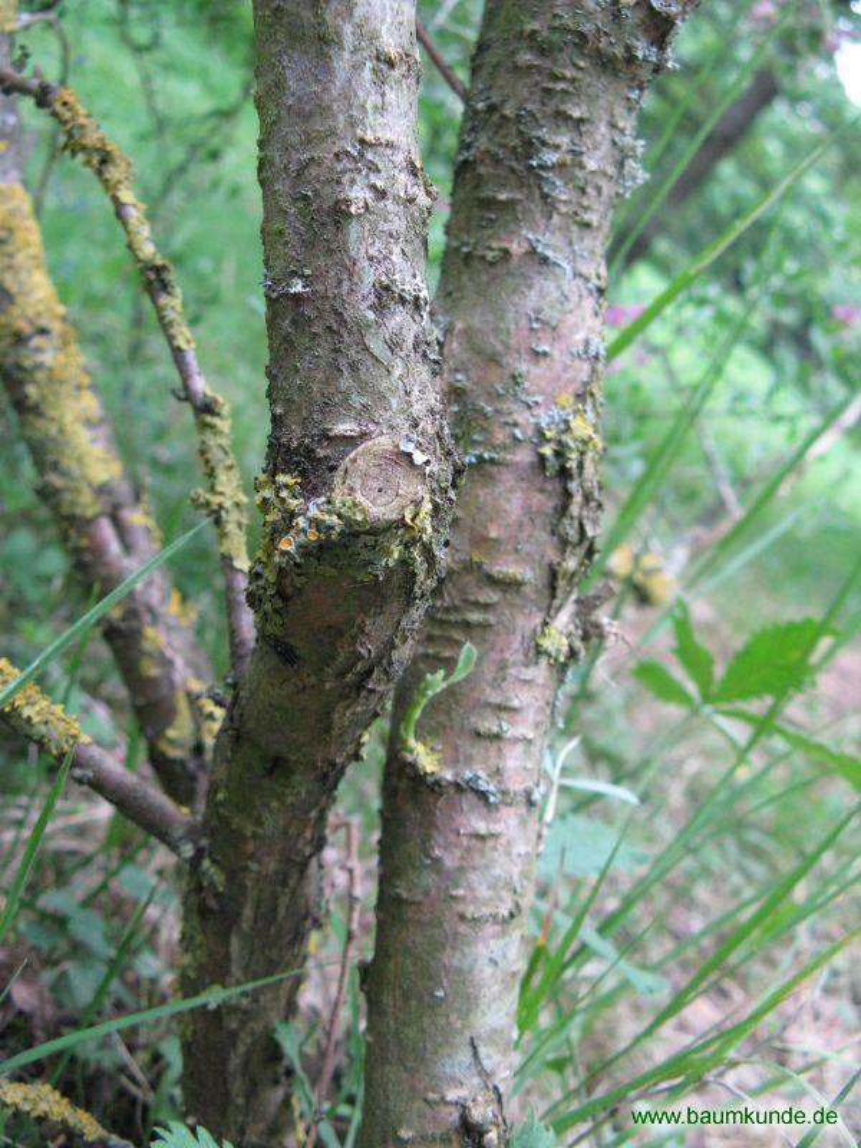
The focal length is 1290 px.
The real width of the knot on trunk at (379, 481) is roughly one inch.
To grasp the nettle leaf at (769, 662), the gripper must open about one inch.
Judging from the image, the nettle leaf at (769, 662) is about two inches long.
